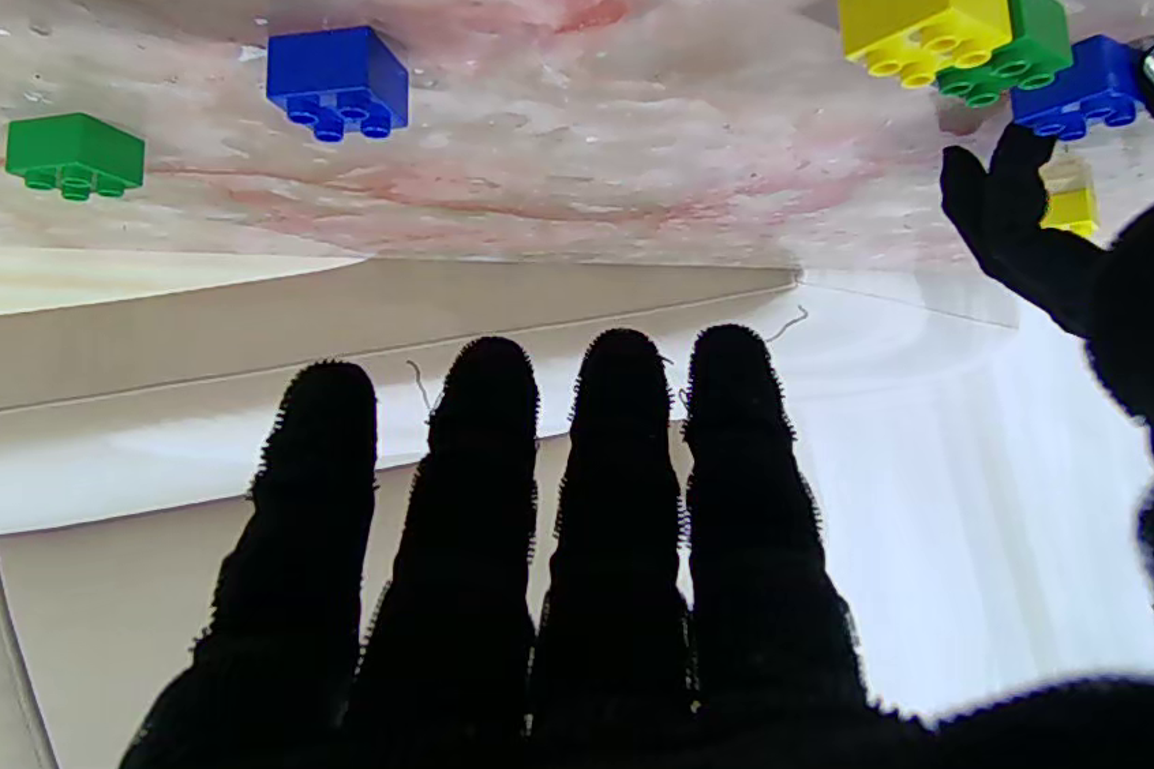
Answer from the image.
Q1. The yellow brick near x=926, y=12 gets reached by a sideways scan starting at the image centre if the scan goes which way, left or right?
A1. right

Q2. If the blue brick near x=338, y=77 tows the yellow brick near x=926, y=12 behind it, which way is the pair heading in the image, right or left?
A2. left

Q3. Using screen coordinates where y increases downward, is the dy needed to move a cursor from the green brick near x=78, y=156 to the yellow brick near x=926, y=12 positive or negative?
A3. negative

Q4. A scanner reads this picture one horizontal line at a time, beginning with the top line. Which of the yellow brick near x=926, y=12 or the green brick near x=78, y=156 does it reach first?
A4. the yellow brick

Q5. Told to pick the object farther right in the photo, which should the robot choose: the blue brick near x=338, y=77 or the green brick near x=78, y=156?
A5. the blue brick

